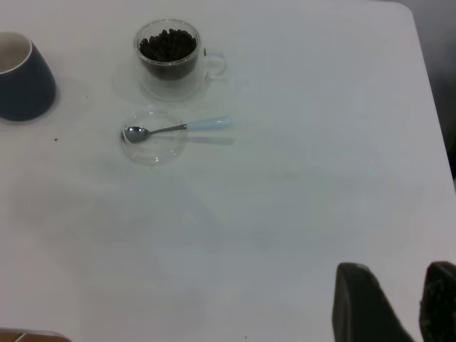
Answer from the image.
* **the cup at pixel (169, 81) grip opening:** 112 mm
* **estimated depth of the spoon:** 579 mm
